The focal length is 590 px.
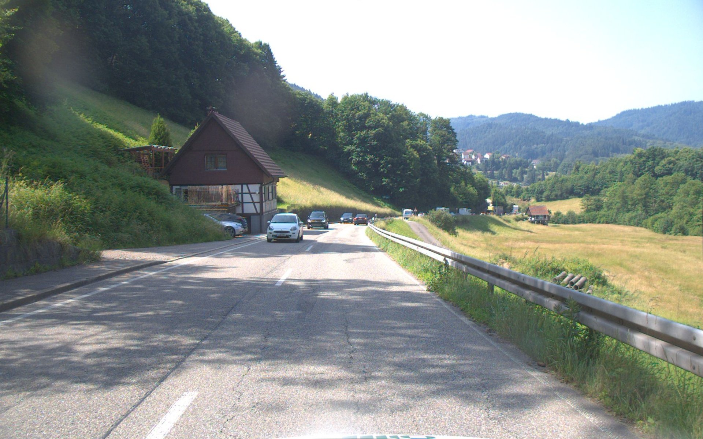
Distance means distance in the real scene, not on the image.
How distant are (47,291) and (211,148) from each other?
1297 inches

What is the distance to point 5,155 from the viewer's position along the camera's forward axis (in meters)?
25.0

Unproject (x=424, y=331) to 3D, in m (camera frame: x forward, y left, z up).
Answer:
(8.02, -0.92, -1.49)

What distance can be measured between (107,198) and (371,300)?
1644cm

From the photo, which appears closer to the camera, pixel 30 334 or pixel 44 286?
pixel 30 334

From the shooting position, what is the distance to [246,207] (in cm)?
4343

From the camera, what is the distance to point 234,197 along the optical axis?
4189 centimetres

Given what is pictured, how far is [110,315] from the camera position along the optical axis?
9010 mm

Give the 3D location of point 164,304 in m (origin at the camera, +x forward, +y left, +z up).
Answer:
(10.09, 3.30, -1.44)

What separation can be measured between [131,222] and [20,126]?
12382 millimetres

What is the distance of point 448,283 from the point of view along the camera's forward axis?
39.6 ft

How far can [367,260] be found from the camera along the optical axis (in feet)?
65.5

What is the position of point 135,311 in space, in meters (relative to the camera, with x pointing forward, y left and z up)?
(9.34, 3.50, -1.44)

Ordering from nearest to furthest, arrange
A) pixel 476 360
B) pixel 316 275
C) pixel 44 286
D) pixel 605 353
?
pixel 605 353
pixel 476 360
pixel 44 286
pixel 316 275

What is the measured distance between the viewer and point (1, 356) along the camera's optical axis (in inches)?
254

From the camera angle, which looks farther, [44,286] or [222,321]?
[44,286]

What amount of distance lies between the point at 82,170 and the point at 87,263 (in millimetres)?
12047

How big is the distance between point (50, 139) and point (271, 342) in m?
31.6

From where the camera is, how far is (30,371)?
5.82 meters

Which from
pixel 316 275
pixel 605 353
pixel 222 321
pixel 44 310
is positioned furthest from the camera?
pixel 316 275

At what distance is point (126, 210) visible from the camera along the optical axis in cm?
2459

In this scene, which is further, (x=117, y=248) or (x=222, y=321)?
(x=117, y=248)

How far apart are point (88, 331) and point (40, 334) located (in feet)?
1.87
